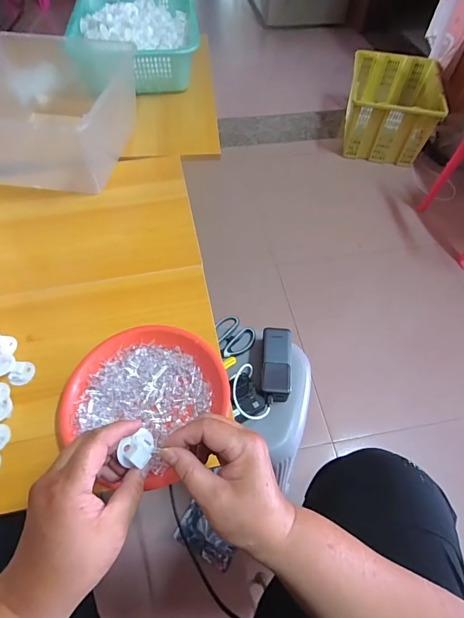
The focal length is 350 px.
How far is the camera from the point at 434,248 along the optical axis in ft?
3.865

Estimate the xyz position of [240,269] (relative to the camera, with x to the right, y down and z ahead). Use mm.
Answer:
(28, -137, 1200)

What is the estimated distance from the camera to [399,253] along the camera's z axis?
124.6 centimetres

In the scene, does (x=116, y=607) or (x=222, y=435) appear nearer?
(x=222, y=435)

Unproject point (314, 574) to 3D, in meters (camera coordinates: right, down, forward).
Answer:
(0.063, 0.201, 0.264)

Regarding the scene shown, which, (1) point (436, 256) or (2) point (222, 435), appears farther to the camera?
(1) point (436, 256)

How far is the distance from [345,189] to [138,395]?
1.269 meters

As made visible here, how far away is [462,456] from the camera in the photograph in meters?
1.324

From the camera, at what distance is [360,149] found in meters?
1.438

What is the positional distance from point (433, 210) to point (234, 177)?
2.636ft

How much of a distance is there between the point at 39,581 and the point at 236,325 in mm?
532

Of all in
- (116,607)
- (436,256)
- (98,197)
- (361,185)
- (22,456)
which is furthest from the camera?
(361,185)

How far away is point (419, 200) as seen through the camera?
1.333 m

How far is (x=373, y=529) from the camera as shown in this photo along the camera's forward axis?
1.295 ft

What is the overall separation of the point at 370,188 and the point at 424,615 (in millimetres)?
1393

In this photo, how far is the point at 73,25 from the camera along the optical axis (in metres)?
0.865

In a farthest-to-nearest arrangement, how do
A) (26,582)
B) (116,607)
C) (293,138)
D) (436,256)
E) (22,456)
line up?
(293,138) → (436,256) → (116,607) → (22,456) → (26,582)

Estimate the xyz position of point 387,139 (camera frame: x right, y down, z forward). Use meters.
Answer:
(0.617, -0.675, 1.391)

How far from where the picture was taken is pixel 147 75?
0.793 m

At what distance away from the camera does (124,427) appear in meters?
0.287

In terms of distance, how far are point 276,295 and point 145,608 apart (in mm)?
851

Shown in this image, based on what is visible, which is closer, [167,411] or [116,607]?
[167,411]

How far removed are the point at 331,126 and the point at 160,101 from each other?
3.436 feet
